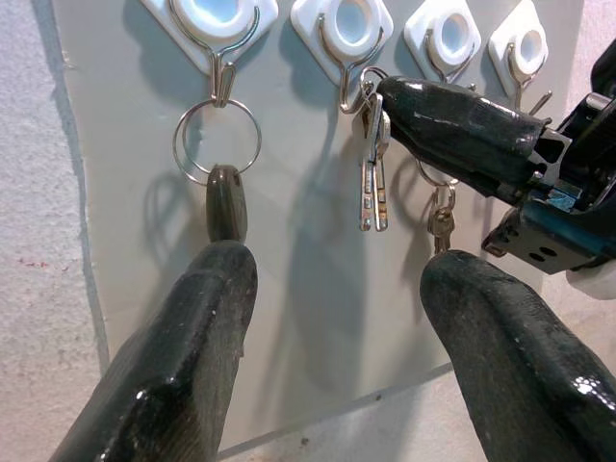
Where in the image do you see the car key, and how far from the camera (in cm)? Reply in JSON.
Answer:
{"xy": [228, 196], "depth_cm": 14.2}

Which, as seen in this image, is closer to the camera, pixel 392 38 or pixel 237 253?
pixel 237 253

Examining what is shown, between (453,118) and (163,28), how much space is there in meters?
0.114

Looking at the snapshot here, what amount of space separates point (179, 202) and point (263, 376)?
0.098 metres

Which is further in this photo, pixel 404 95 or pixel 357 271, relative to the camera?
pixel 357 271

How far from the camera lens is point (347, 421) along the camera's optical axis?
23.9 centimetres

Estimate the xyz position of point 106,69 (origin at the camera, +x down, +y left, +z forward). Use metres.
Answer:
(-0.058, 0.073, 0.138)

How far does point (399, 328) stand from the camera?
238 millimetres

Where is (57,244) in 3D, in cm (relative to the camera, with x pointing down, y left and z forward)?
(0.4, 9.6, 14.7)

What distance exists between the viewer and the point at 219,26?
0.146 m

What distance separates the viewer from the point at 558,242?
0.143 metres

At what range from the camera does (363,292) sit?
0.217 meters

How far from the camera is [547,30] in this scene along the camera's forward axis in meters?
0.239

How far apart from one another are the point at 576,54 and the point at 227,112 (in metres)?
0.245

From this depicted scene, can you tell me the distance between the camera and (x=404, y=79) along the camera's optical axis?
15.9cm

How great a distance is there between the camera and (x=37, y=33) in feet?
0.425

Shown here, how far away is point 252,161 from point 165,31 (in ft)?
0.185

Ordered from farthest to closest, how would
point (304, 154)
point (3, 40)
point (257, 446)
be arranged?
point (257, 446) → point (304, 154) → point (3, 40)
